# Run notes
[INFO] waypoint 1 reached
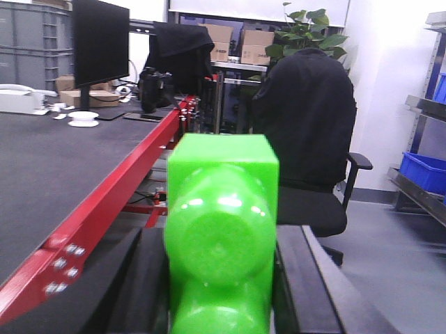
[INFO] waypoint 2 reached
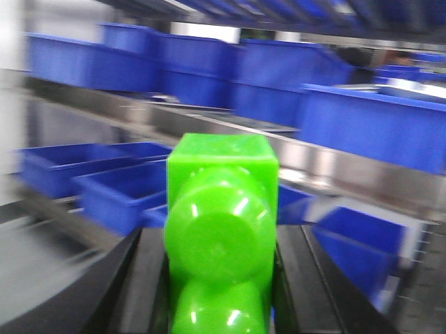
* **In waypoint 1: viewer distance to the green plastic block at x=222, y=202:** 0.082 metres.
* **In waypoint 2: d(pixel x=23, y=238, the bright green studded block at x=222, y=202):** 1.763 metres.
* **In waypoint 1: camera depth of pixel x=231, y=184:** 0.088 metres.
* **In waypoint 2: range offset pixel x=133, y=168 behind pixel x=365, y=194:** 0.795 metres.
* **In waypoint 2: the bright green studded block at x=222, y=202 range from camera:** 0.089 metres.
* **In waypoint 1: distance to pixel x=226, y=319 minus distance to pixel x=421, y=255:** -2.029 metres.
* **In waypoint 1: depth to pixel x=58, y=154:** 1.038 metres.
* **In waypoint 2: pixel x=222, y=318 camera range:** 0.090 metres.
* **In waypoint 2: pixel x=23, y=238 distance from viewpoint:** 1.574 metres.
